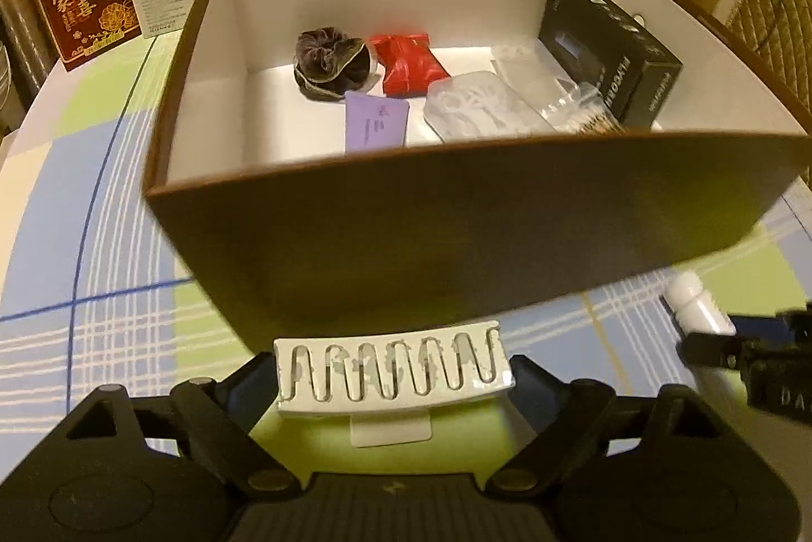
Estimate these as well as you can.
- If this photo were rotated 90 degrees clockwise, would the dark scrunchie end up below or above the bottle at [695, 306]?
- Above
- Assuming identical actual sizes, which would cover fewer pixels: the red packet at [407, 62] or the bottle at [695, 306]?
- The red packet
- Someone facing the camera is told to glance toward the red card at [84, 15]. With 12 o'clock straight ahead, should they glance nearer 9 o'clock or 3 o'clock?
- 3 o'clock
